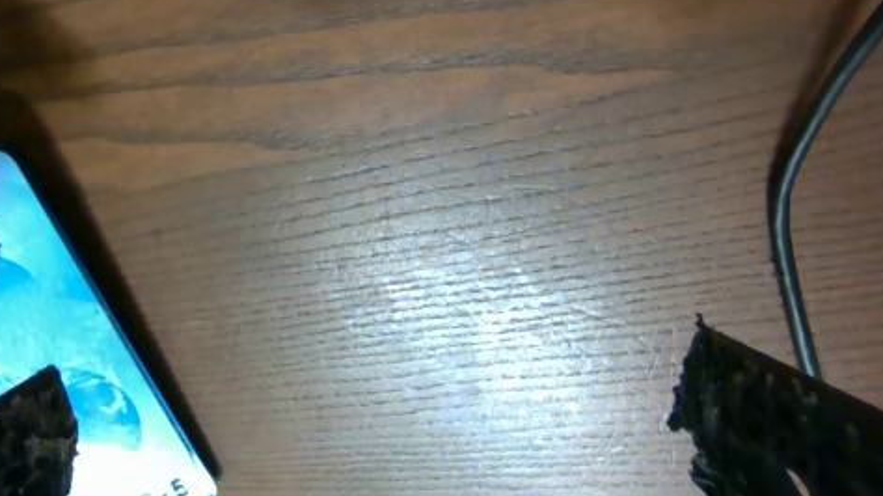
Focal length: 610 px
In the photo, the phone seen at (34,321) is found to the left of the gripper.
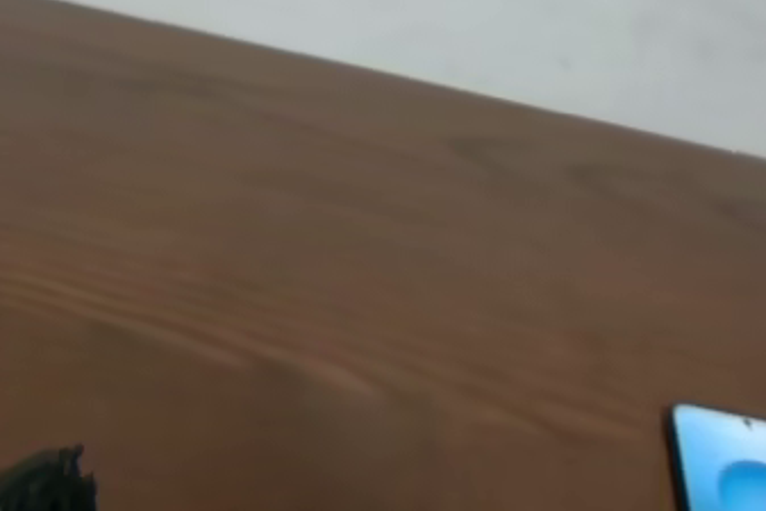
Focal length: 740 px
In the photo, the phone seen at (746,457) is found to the right of the gripper.
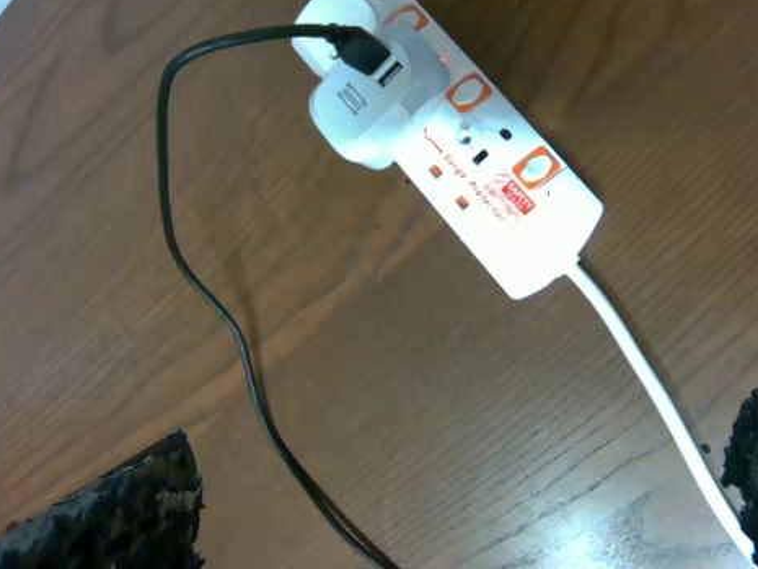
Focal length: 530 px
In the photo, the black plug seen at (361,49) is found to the left of the gripper.
